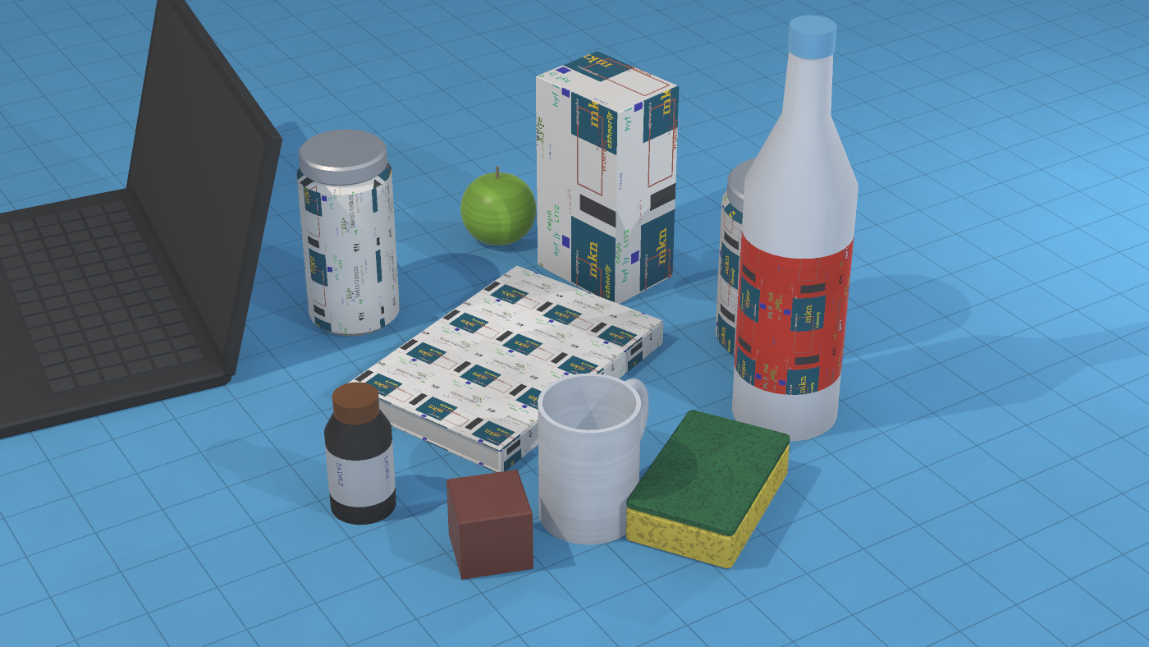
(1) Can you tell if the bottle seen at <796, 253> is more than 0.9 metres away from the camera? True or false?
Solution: true
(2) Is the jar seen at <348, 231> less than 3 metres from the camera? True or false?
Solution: true
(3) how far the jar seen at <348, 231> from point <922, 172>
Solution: 0.55 metres
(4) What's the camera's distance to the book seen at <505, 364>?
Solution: 1.39 metres
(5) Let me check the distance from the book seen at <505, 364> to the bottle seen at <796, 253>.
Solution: 0.25 metres
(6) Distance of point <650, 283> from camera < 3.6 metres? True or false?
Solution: true
